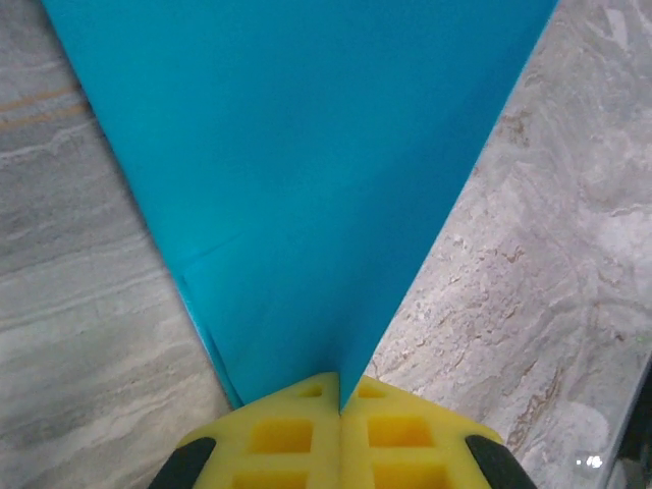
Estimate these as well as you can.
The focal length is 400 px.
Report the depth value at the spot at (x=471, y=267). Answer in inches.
5.2 inches
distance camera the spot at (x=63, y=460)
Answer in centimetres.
6.3 centimetres
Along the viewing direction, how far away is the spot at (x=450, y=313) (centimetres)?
12.6 centimetres
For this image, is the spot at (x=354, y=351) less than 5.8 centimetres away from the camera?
nope
